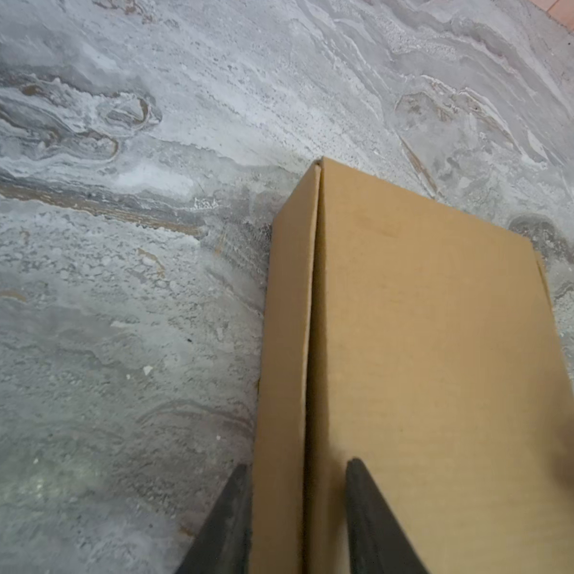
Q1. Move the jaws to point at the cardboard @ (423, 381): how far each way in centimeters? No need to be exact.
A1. 5 to the right, 1 up

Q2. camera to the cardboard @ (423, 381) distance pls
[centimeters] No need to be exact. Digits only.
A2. 12

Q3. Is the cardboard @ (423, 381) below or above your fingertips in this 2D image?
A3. above

